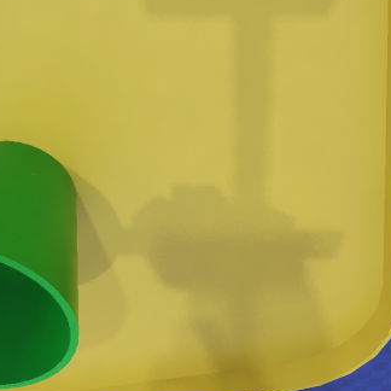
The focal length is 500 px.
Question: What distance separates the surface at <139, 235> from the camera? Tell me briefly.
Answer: The depth is 25.7 centimeters.

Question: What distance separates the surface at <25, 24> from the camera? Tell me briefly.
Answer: Estimated at 19.0 centimeters.

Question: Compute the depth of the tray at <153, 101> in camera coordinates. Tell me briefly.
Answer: About 21.2 centimeters from the camera.

